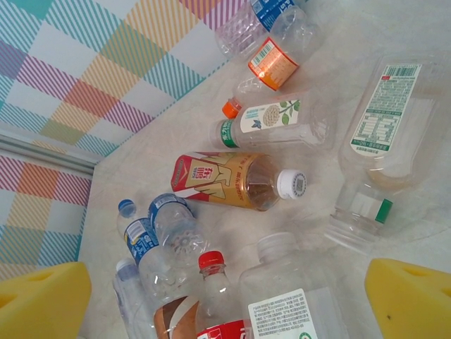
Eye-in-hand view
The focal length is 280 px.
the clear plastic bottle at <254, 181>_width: 6.0 cm
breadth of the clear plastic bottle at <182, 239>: 5.7 cm
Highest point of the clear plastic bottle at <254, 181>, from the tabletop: 6.6 cm
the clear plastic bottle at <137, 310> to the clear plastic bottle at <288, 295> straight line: 25.3 cm
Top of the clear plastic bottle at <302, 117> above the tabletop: 6.0 cm
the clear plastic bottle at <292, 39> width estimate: 5.1 cm
